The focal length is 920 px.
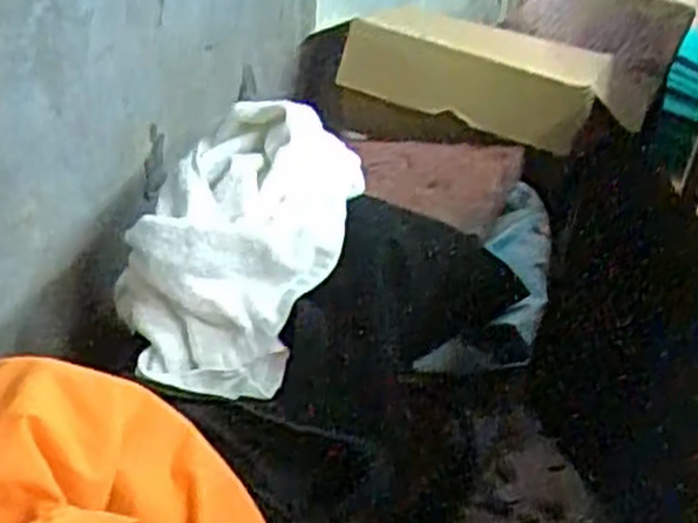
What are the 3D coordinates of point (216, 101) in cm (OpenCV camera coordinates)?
(-12.6, -15.2, 87.4)

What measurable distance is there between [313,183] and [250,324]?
0.112 meters

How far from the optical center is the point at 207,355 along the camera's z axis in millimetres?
649

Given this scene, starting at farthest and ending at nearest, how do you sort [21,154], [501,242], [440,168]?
[440,168]
[501,242]
[21,154]

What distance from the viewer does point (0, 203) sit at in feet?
2.105

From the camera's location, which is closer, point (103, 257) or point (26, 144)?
point (26, 144)

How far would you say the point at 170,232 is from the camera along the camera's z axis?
0.648 metres

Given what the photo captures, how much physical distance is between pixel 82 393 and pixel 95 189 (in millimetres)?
280

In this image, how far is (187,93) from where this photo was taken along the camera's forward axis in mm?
844

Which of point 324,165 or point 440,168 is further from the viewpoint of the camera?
point 440,168

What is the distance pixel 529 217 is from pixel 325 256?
0.858ft

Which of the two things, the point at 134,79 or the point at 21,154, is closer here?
the point at 21,154

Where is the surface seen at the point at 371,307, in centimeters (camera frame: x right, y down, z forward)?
(1.6, 3.4, 67.0)

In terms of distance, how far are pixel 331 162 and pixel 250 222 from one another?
83 mm

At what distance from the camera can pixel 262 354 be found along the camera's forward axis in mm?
640

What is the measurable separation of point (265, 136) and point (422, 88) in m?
0.372

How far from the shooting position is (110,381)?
1.684 ft

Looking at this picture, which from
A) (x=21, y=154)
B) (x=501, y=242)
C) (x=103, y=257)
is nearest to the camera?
(x=21, y=154)

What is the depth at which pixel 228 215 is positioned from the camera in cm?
66.0

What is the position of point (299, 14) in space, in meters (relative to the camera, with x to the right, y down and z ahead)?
(-0.054, -0.271, 1.010)

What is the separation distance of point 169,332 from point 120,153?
0.599 feet

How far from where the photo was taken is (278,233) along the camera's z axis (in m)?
0.657

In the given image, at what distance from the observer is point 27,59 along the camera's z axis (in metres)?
0.637
